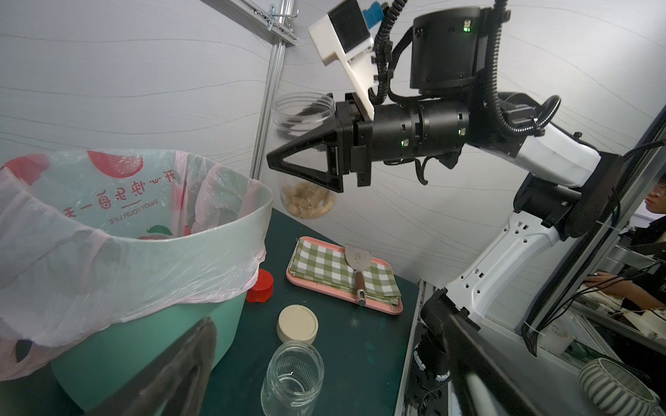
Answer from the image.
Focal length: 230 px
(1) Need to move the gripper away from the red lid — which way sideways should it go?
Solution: Right.
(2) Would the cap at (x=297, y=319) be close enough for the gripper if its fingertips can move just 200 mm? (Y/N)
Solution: N.
